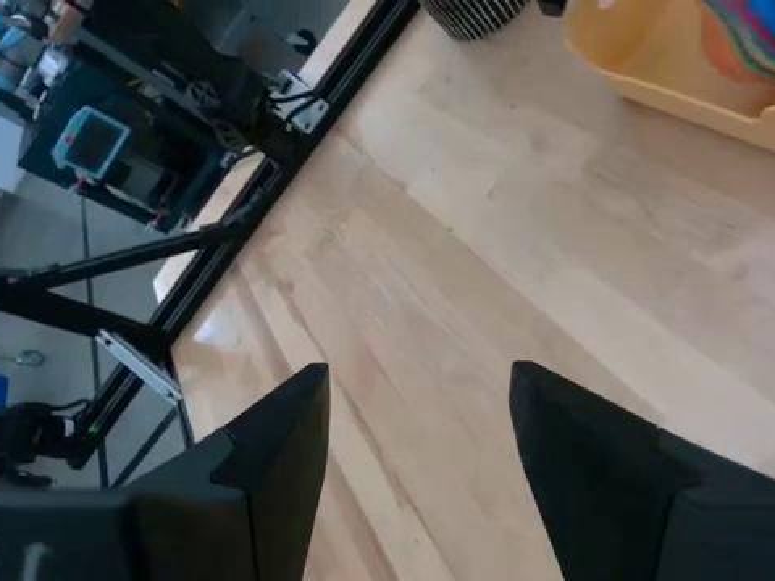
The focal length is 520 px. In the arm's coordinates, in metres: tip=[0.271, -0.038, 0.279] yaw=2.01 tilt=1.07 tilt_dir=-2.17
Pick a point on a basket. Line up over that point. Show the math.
Basket: at (635, 37)
Spot straight below the gripper: (727, 504)
Error right in the image ~ 0.041 m (as if seen from straight overhead; perspective puts the point's pixel left of the landing spot)
Error up in the image ~ 0.354 m
Image right, in the arm's axes = (cos(yaw), sin(yaw)) = (cos(2.01), sin(2.01)) = (-0.425, 0.905)
Image up, in the arm's axes = (-sin(yaw), cos(yaw)) = (-0.905, -0.425)
Move = error right * image right + error up * image up = 0.041 * (-0.425, 0.905) + 0.354 * (-0.905, -0.425) = (-0.338, -0.113) m
New position = tip + move = (0.271, -0.038) + (-0.338, -0.113) = (-0.067, -0.151) m
Distance to move = sqrt((-0.338)**2 + (-0.113)**2) = 0.356 m
Lined up already (within 0.02 m)? 0.356 >= 0.02, so no
